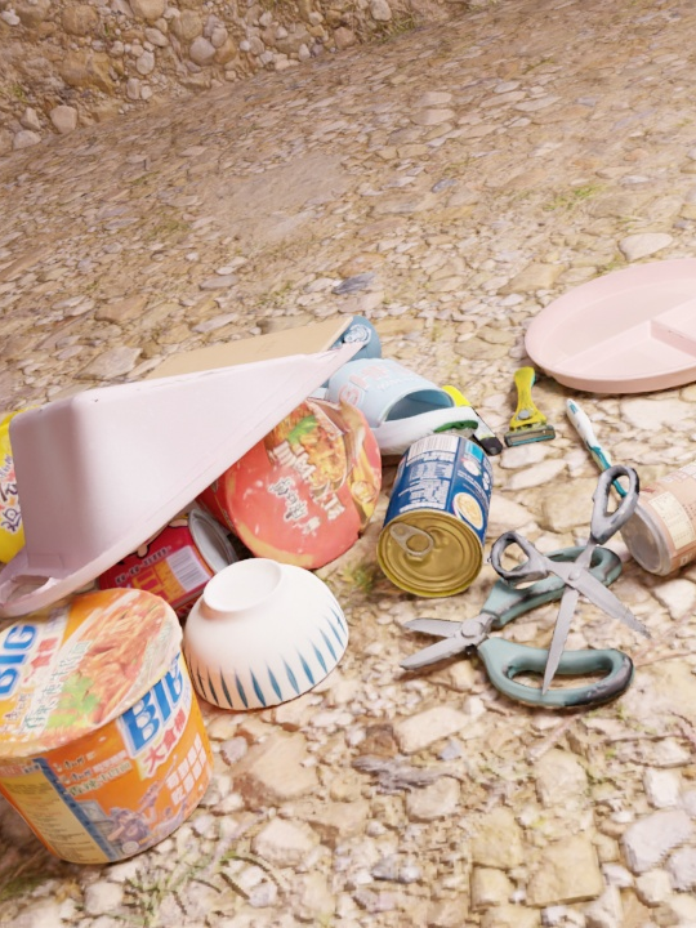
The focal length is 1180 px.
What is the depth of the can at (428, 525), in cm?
87.0
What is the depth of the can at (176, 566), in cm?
89.7
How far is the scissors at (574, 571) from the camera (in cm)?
75.6
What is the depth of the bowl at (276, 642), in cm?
82.8
